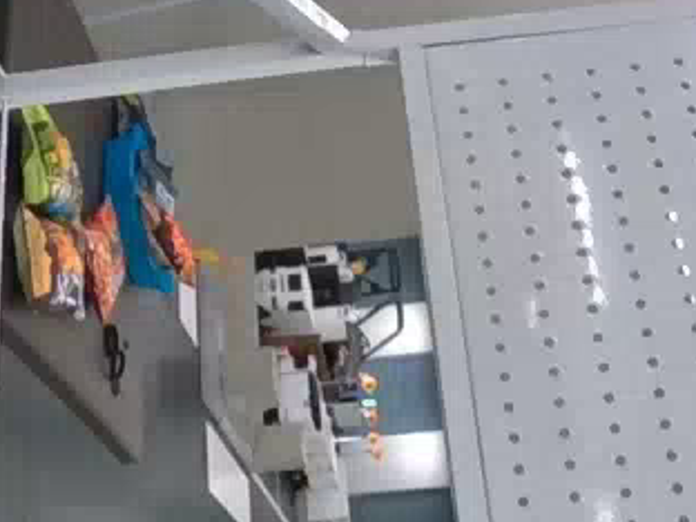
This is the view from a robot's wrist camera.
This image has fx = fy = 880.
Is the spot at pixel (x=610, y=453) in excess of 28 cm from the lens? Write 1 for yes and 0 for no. 1
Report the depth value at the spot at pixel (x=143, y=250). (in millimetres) It's about 1731 mm away.
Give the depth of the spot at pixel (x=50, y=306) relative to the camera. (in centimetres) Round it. About 127 cm from the camera.
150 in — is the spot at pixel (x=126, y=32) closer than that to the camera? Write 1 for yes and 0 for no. 1
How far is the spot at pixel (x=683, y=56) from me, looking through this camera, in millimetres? Roughly 532 mm.
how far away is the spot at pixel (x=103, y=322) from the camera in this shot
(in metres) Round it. The camera is 1.60 m from the spot at pixel (x=103, y=322).
